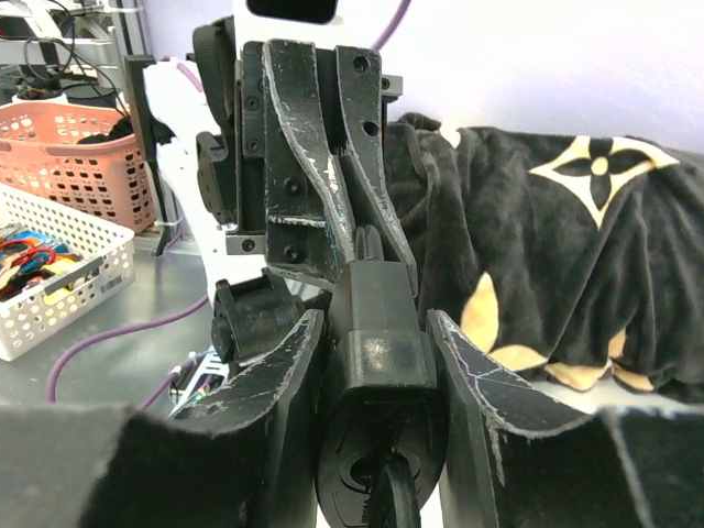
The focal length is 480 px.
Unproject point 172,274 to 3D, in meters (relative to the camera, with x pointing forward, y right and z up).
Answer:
(0.743, -0.272, -0.016)

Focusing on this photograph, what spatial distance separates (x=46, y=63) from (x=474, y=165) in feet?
1.90

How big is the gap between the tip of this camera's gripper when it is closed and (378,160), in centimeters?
7.2

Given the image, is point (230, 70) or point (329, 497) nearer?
point (329, 497)

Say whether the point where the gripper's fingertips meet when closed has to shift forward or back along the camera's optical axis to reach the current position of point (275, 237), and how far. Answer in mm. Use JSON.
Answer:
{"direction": "forward", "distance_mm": 64}

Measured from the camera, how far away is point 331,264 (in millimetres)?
183

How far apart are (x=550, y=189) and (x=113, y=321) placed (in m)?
0.58

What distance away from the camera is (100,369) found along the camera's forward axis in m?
0.58

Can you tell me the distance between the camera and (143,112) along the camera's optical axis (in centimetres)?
50.9

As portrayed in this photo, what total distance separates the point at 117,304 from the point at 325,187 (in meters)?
0.60

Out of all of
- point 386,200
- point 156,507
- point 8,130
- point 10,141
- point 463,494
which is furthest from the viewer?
point 8,130

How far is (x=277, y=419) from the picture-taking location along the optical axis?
0.248ft

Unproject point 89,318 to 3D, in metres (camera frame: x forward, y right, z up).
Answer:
(0.655, -0.347, -0.072)

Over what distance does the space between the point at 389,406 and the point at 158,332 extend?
1.992ft

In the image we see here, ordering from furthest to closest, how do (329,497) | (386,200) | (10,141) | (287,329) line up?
(10,141) → (287,329) → (386,200) → (329,497)

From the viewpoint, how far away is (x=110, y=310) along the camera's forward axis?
671 mm

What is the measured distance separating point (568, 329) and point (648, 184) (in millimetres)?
182

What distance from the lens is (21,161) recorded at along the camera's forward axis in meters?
0.75

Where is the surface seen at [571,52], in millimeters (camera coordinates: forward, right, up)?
(600, 287, 277)

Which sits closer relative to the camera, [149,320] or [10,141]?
[149,320]

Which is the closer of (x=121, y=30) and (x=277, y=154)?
(x=277, y=154)

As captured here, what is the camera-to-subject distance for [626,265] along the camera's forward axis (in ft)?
1.56

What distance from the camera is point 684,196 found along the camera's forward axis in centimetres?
48.1

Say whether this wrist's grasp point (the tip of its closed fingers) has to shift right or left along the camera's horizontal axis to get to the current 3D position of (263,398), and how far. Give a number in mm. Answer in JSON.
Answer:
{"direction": "left", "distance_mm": 24}

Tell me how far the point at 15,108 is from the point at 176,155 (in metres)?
0.56

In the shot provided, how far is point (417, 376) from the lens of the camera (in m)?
0.10

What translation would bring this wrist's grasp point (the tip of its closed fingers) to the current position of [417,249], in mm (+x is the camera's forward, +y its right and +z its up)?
(367, 63, 33)
